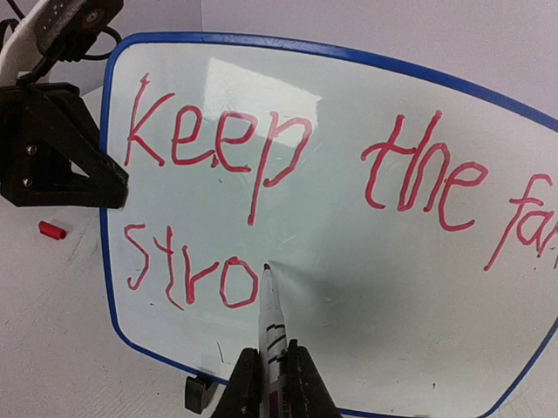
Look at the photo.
Seen from the wrist camera, the whiteboard near <375, 288> is offset from the fingertips by 49mm to the right.
Aligning the claw with the marker near <271, 326> in the gripper frame takes 2mm to the left and 4mm up.
